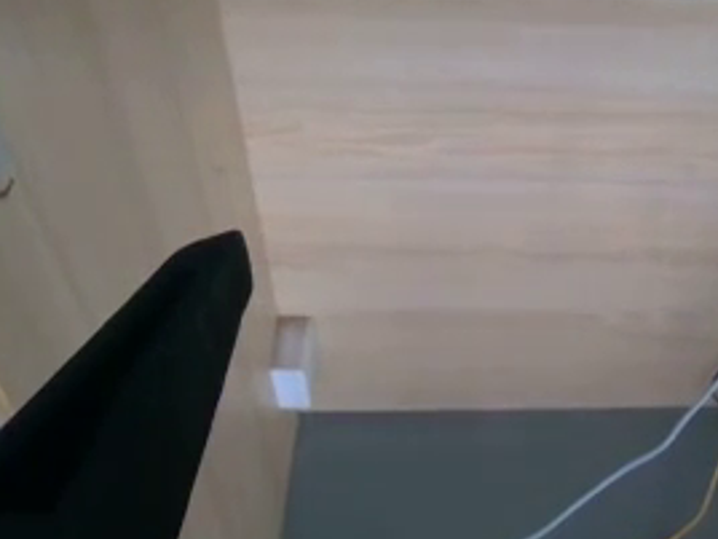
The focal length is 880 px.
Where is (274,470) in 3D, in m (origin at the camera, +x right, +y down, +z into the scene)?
(-0.106, 0.266, 1.202)

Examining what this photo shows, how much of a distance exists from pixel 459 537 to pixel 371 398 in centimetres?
25.0

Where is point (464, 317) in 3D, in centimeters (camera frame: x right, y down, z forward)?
(14.8, 6.8, 121.6)

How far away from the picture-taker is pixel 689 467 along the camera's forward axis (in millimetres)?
1267

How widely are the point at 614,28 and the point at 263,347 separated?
57.2cm

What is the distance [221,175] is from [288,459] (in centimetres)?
52.4

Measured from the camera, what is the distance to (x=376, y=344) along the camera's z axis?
126.5 centimetres

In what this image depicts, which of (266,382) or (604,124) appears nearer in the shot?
(604,124)

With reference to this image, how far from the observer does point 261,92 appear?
3.181 feet

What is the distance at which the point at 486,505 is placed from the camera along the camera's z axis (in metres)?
1.264

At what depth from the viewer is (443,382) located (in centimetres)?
132.2

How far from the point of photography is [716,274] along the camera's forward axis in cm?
112.3

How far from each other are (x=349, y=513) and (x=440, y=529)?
0.132m

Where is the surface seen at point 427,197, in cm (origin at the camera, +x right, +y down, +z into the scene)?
(8.4, -8.4, 105.9)

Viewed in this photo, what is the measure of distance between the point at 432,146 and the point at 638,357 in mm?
496

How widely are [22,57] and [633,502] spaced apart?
1.040m

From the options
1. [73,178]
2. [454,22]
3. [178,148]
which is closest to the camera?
[73,178]

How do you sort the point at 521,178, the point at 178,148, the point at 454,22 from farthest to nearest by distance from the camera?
the point at 521,178, the point at 454,22, the point at 178,148

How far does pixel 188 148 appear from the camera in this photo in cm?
79.4

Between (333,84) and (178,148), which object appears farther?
(333,84)

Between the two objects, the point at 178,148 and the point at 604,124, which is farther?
the point at 604,124

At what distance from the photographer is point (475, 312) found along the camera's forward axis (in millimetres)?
1205

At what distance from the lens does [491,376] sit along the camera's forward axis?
130.5 cm
